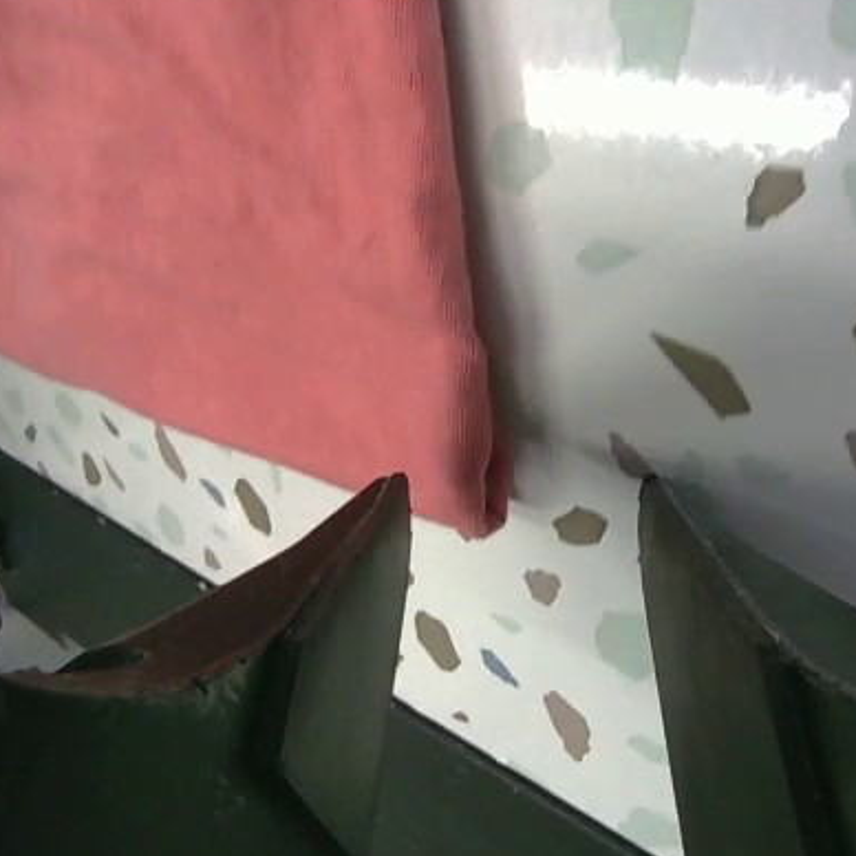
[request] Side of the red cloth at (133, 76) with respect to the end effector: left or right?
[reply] left
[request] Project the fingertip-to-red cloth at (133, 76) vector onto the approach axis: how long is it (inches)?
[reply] roughly 2.7 inches
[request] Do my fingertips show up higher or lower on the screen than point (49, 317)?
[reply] lower
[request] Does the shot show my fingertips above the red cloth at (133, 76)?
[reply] no
